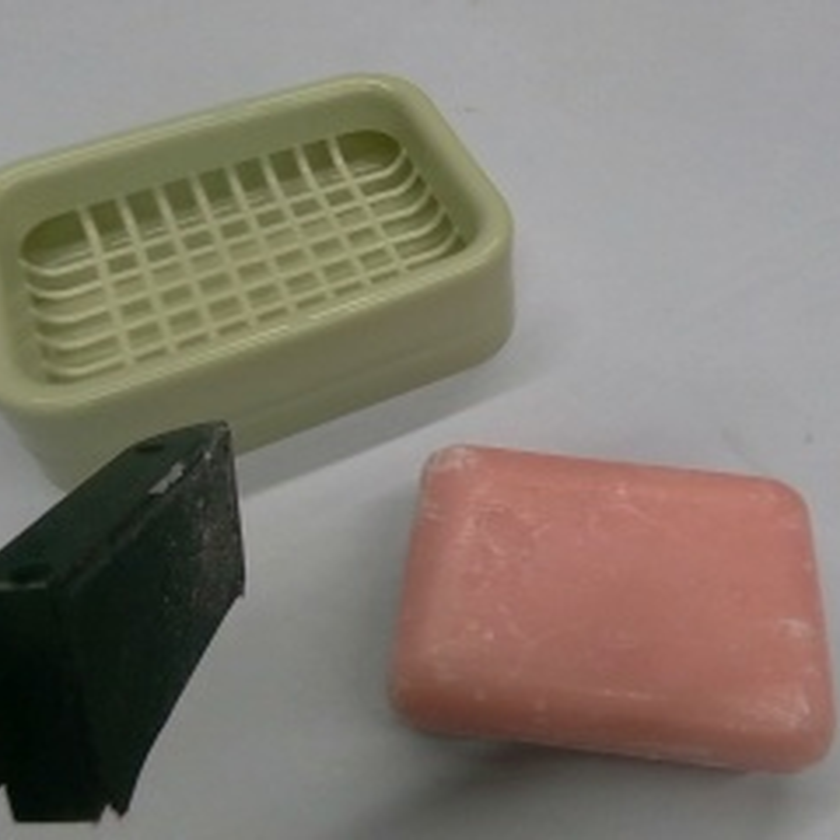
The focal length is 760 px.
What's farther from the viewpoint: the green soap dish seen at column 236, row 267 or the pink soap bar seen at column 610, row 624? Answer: green soap dish
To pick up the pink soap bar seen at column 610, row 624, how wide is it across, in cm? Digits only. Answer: 5.1
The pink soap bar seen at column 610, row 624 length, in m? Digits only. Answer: 0.073
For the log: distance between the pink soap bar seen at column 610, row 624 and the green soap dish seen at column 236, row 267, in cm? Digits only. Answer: 12.7
